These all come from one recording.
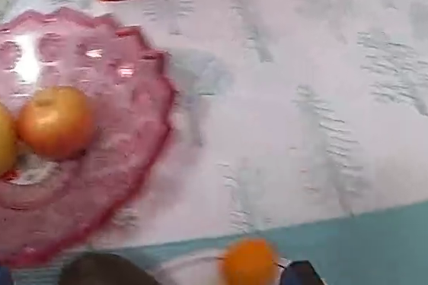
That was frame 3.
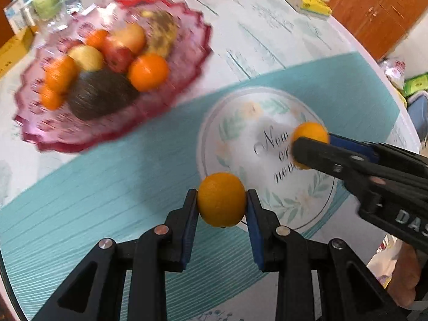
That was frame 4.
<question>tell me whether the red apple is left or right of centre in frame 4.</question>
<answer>Left.</answer>
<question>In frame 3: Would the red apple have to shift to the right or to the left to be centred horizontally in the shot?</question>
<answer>Right.</answer>
